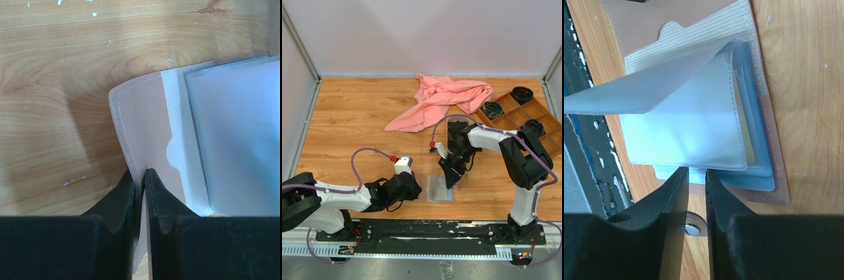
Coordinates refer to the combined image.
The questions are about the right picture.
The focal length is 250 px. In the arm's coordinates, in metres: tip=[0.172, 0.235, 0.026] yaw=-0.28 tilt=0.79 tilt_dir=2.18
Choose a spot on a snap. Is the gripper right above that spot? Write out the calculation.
Snap: at (693, 229)
Going straight down, the gripper lands at: (701, 168)
Error right in the picture ≈ -0.018 m
Error up in the picture ≈ -0.065 m
Picture right, in the arm's axes = (cos(yaw), sin(yaw)) = (cos(-0.28), sin(-0.28)) = (0.961, -0.276)
Picture up, in the arm's axes = (-sin(yaw), cos(yaw)) = (0.276, 0.961)
Move = error right × picture right + error up × picture up = -0.018 × (0.961, -0.276) + (-0.065) × (0.276, 0.961) = (-0.035, -0.057) m
Target = tip + move = (0.172, 0.235) + (-0.035, -0.057) = (0.137, 0.178) m
Length of the move = √((-0.035)² + (-0.057)²) = 0.067 m
Lined up (within 0.02 m)? 0.067 ≥ 0.02, so no
